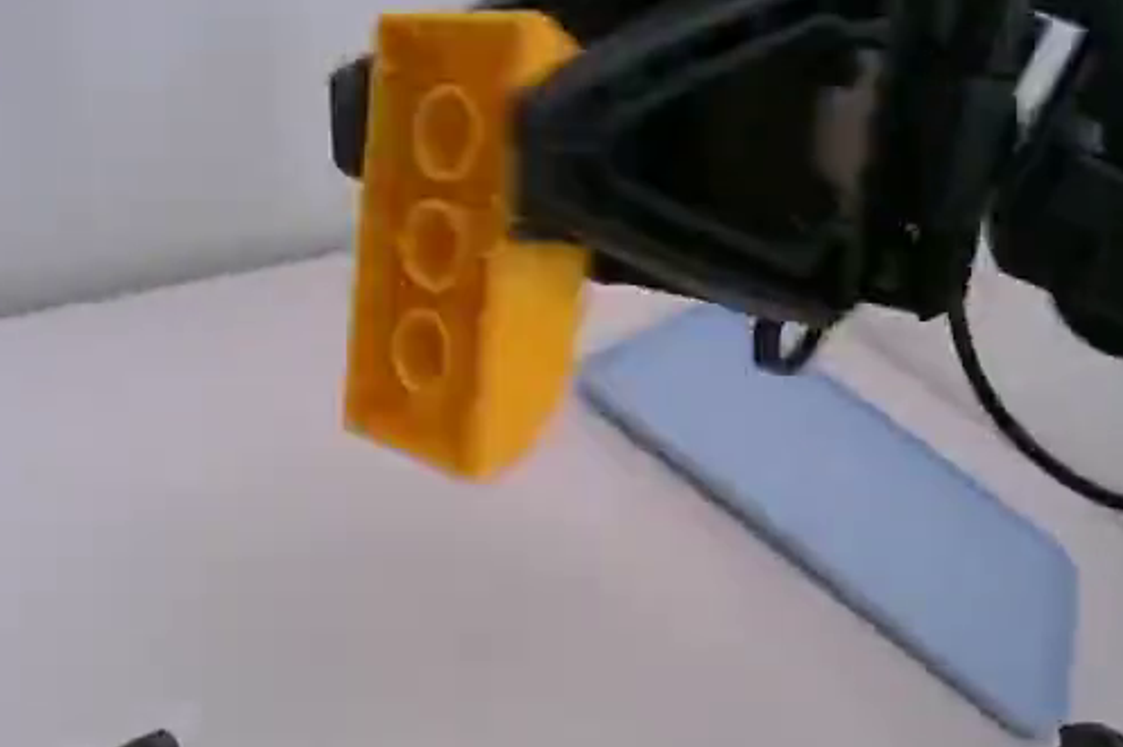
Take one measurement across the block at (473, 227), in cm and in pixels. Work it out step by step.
Real size ≈ 6.0 cm
Edge pixels: (454, 475), (491, 12)
Apparent size = sqrt((491 - 454)^2 + (475 - 12)^2) = 464 px
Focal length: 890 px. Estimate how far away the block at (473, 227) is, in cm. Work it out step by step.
Distance = focal length * real size / apparent size = 890 * 6.0 / 464 = 11.5 cm
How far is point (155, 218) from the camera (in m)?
0.47
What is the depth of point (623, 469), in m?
0.55
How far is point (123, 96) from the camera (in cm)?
41.3
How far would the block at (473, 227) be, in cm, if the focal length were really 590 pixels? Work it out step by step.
Distance = focal length * real size / apparent size = 590 * 6.0 / 464 = 7.6 cm
